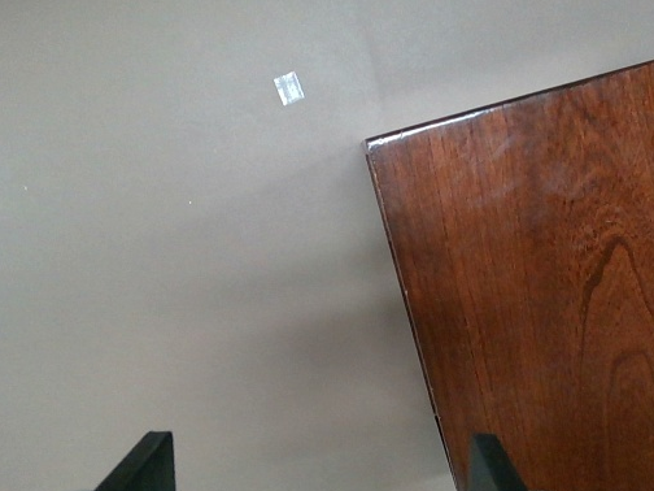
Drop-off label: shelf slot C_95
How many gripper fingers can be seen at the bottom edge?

Two

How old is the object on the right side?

I can't tell its age from the photo.

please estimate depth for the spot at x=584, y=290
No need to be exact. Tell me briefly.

About 35cm from the camera.

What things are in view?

A brown wooden object, a small shiny square, dark gripper tips, and a grey surface

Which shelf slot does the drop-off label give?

Slot C_95

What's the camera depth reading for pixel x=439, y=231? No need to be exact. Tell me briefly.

Depth: 35cm.

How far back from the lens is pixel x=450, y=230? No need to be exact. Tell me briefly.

About 35cm.

